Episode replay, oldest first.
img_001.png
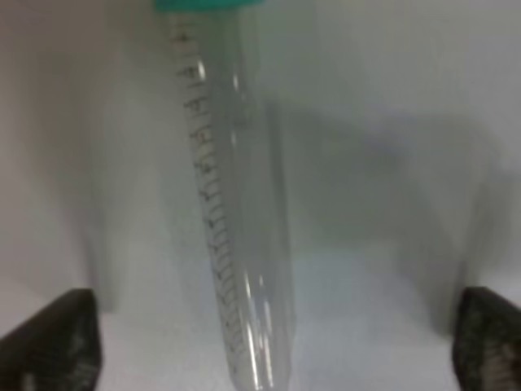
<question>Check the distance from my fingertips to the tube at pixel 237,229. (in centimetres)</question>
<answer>2.5</answer>
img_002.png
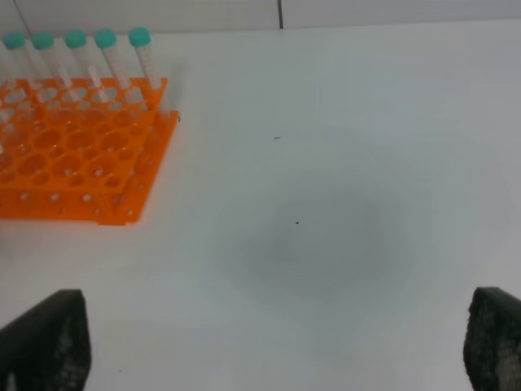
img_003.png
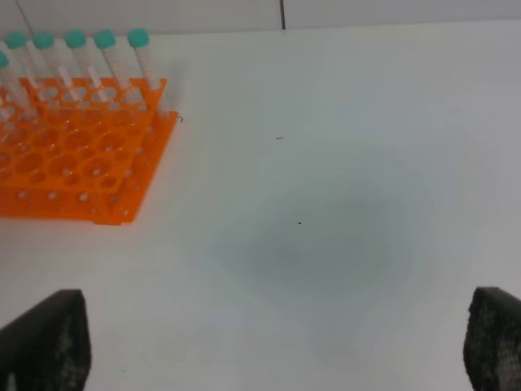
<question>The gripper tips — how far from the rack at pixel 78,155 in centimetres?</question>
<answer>41.4</answer>
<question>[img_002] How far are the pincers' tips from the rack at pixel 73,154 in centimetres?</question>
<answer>41.7</answer>
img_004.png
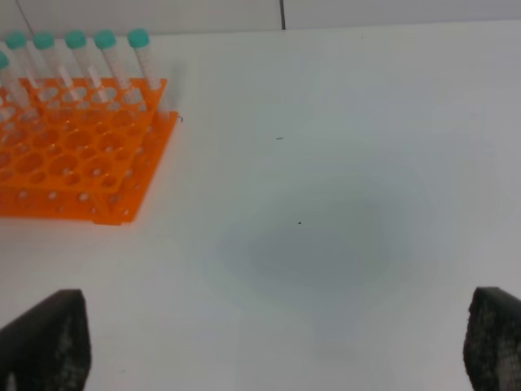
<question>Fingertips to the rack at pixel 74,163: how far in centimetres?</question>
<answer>41.3</answer>
